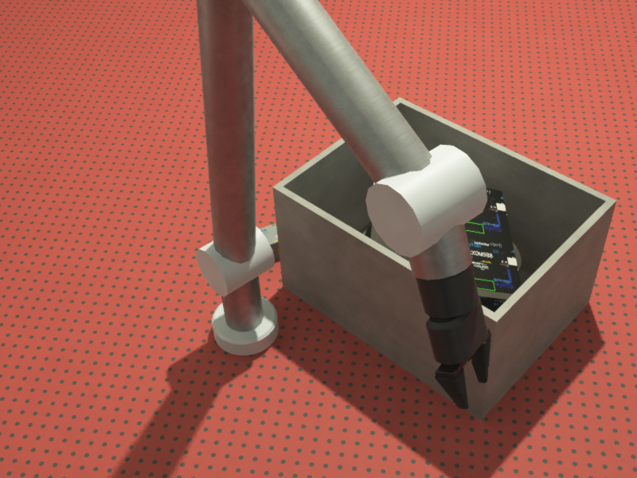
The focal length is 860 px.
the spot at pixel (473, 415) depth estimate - 1.24 m
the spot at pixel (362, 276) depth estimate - 1.24 m
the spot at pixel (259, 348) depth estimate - 1.33 m
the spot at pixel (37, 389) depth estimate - 1.30 m
